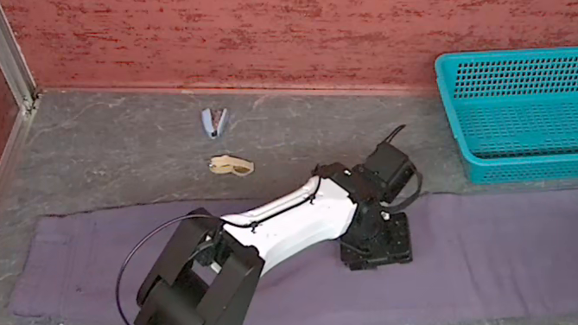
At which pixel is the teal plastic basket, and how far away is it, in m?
(549, 111), 1.214 m
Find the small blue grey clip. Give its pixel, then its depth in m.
(212, 119), 1.171 m
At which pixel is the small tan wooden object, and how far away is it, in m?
(224, 163), 1.104 m
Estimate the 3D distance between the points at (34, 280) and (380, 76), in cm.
72.5
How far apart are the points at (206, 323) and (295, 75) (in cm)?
73.6
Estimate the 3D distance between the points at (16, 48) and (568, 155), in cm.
100.6
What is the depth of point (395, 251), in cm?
88.4
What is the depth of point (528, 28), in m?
1.15
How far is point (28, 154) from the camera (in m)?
1.15
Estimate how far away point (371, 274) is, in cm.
96.5
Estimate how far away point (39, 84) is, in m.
1.26
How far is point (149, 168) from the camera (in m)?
1.12
